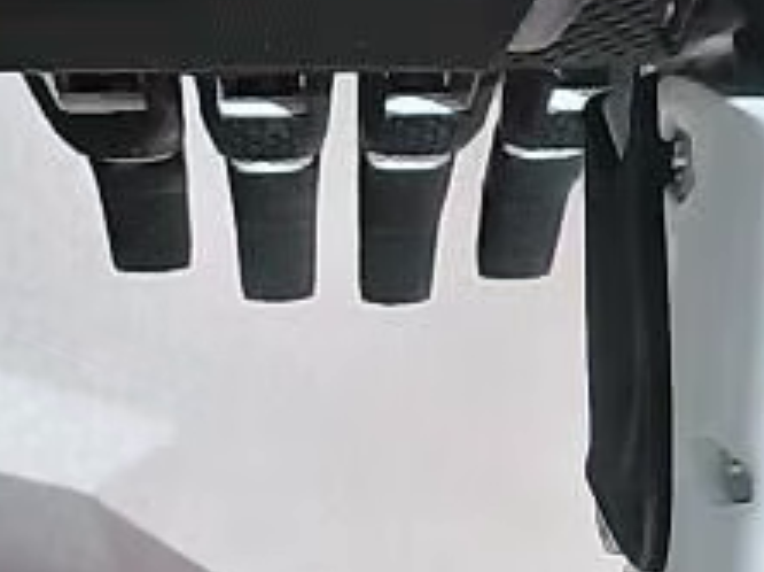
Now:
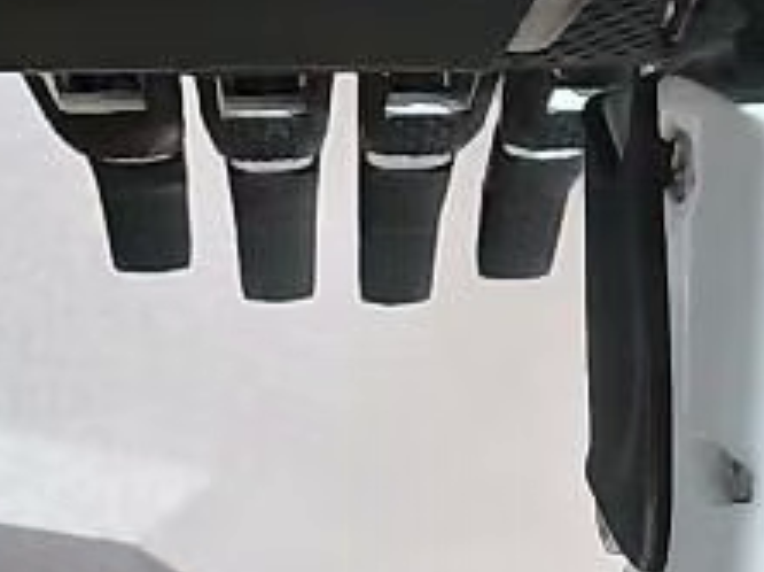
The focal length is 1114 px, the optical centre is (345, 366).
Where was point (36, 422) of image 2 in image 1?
out of view
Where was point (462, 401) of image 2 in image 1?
[437, 371]
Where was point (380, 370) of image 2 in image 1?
[356, 331]
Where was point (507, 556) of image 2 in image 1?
[472, 534]
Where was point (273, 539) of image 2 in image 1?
[235, 498]
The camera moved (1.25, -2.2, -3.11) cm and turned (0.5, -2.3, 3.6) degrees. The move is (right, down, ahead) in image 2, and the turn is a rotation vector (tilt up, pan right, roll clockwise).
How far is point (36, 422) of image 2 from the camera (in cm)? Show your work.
Match in image 1: out of view, so can't triangulate
Depth ~ 66.6 cm
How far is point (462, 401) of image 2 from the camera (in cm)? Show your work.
Match in image 1: (437, 371)
Lens distortion: small
With the camera's turn undone = (437, 371) rotated by (-0.5, 2.3, -3.6) degrees = (483, 374)
Parallax in y = 374 - 401 = -27 px
Pixels from centre = 374 - 366 = 8 px
Depth = (focal length * move down - pixels from centre * move ahead) / parallax = (1114 * (-2.2) - 8 * (-3.11)) / (-27) = (-2450.8 - (-24.88)) / (-27) = -2425.92 / (-27) = 89.8 cm
